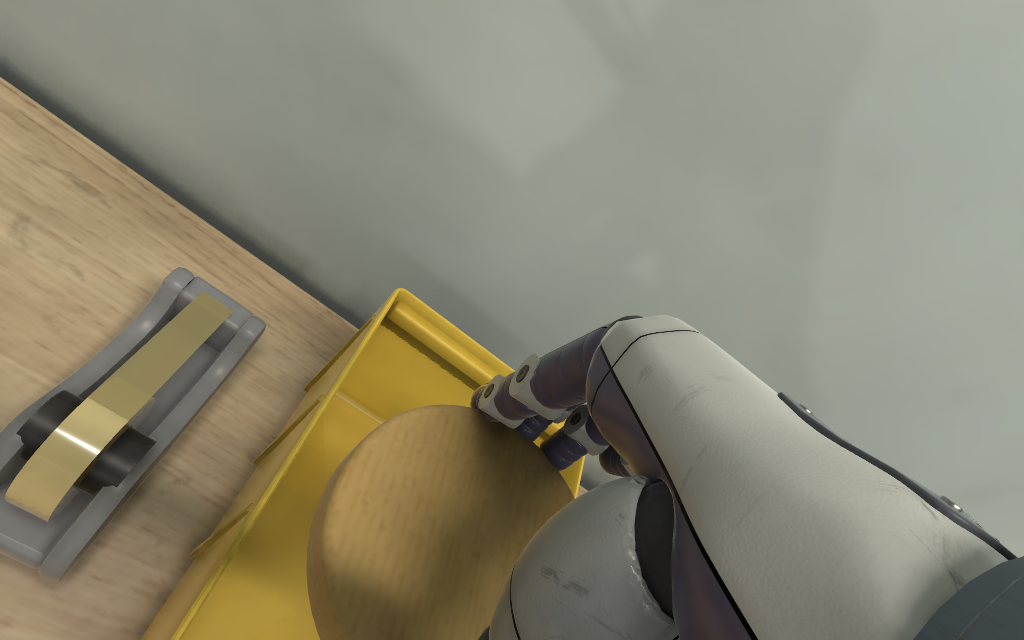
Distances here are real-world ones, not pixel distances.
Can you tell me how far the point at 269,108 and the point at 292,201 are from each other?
65mm

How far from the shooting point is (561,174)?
1.046 feet

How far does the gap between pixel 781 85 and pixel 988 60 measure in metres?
0.08

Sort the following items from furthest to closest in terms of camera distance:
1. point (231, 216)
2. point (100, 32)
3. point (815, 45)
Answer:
point (231, 216)
point (100, 32)
point (815, 45)

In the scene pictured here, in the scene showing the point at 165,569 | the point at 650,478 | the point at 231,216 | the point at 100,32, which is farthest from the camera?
the point at 231,216

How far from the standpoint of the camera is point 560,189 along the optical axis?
1.067 ft

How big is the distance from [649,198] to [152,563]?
32.5 cm

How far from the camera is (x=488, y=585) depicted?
0.18 metres

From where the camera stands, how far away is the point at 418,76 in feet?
0.99

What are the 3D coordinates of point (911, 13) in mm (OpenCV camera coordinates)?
(159, -122, 229)

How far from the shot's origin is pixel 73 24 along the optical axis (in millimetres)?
337

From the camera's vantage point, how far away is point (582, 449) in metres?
0.21

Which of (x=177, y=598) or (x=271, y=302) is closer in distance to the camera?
(x=177, y=598)

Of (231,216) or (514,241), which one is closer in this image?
(514,241)

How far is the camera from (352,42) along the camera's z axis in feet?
0.98

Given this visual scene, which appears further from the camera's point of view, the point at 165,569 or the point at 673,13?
the point at 165,569

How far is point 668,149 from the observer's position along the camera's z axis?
293 mm

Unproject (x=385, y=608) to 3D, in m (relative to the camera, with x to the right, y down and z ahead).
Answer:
(-0.034, 0.078, 0.155)

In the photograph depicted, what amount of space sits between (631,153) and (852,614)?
0.27 meters

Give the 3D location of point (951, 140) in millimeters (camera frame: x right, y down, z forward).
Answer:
(196, -80, 256)

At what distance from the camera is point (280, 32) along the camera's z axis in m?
0.31

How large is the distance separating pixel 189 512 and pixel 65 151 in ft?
0.80

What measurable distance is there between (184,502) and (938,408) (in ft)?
1.49
